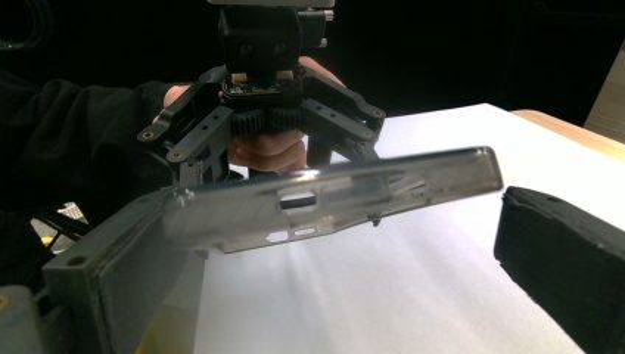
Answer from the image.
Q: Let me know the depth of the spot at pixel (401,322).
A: 22.9 cm.
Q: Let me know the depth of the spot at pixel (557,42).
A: 116.0 cm.
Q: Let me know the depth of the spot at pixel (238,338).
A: 22.8 cm.
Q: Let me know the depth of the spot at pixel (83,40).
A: 78.9 cm.
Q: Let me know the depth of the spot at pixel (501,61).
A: 131.6 cm.
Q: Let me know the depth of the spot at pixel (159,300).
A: 7.2 cm.
